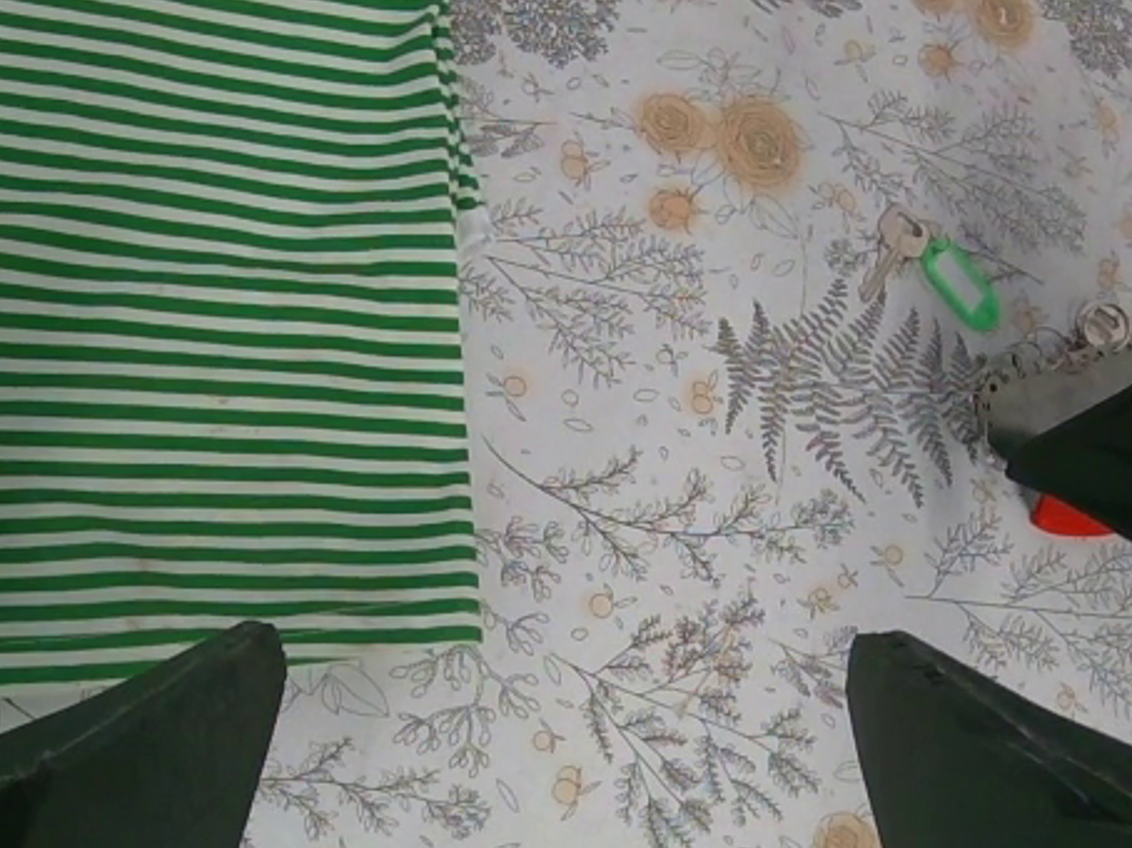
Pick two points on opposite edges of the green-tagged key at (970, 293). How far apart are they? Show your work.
True size ≈ 4.9 cm
Edge pixels: (927, 245), (997, 324)
Apparent size = √((997 − 927)² + (324 − 245)²) = 106 px
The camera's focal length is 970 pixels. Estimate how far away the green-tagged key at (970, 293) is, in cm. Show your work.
Distance = focal length × true size / apparent size = 970 × 4.9 / 106 = 44.8 cm
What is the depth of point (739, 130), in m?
0.422
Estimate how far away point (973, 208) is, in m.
0.458
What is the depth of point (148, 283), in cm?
32.4
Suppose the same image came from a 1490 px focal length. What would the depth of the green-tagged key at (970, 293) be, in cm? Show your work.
Distance = focal length × true size / apparent size = 1490 × 4.9 / 106 = 68.9 cm
